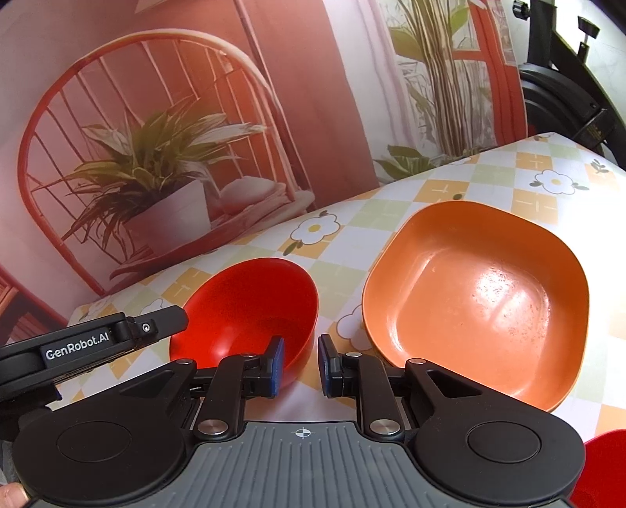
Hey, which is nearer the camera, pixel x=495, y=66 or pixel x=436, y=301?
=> pixel x=436, y=301
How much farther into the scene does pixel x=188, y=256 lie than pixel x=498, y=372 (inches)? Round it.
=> about 13 in
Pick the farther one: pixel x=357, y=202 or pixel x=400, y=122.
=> pixel x=400, y=122
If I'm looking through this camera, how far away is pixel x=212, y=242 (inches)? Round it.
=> about 18 in
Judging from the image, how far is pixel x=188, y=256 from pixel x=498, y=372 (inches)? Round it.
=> about 18 in
